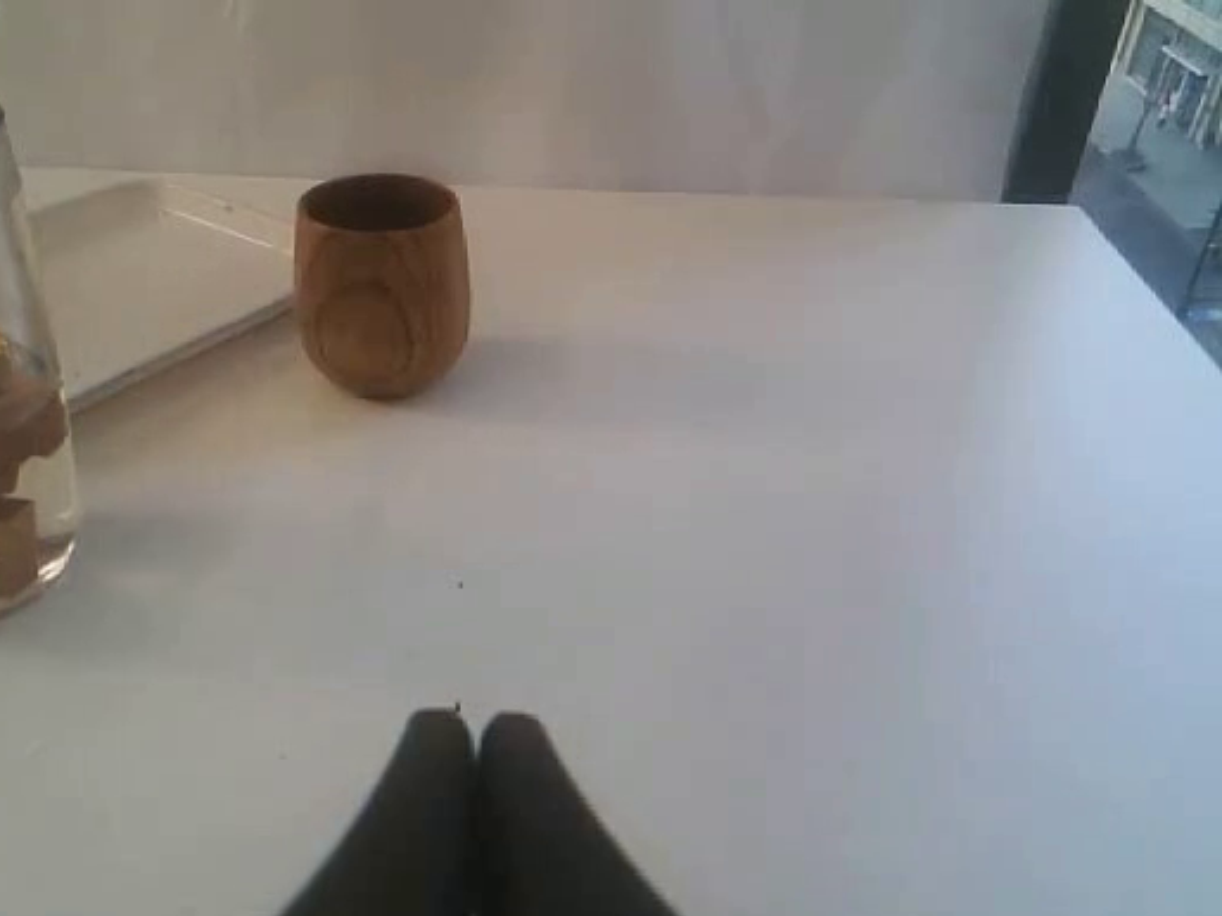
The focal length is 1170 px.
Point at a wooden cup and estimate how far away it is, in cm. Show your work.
Pixel: (385, 285)
Edges: (296, 292), (469, 283)
Span in pixels = sqrt((469 - 296)^2 + (292 - 283)^2) = 173 px
Real span: about 7.2 cm
Distance from the camera = focal length * real span / span in pixels = 1170 * 7.2 / 173 = 48.7 cm
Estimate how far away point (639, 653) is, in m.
0.368
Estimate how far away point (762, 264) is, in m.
0.613
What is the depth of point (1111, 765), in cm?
32.8
